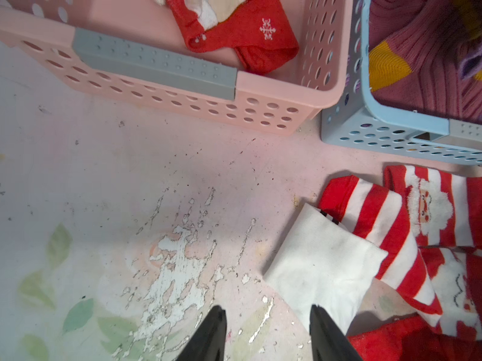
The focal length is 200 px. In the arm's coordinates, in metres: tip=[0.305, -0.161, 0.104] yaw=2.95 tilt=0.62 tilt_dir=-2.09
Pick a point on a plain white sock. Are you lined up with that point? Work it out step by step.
Plain white sock: pixel (323, 265)
Where the gripper would land, going straight down: (246, 263)
Error right in the picture ≈ 0.063 m
Error up in the picture ≈ 0.000 m
Picture right, in the arm's axes = (cos(yaw), sin(yaw)) = (cos(2.95), sin(2.95)) = (-0.982, 0.190)
Picture up, in the arm's axes = (-sin(yaw), cos(yaw)) = (-0.190, -0.982)
Move = error right * picture right + error up * picture up = 0.063 * (-0.982, 0.190) + 0.000 * (-0.190, -0.982) = (-0.062, 0.012) m
Target = tip + move = (0.305, -0.161) + (-0.062, 0.012) = (0.243, -0.149) m
Distance to move = sqrt((-0.062)^2 + 0.012^2) = 0.063 m
Lined up (within 0.02 m)? 0.063 >= 0.02, so no
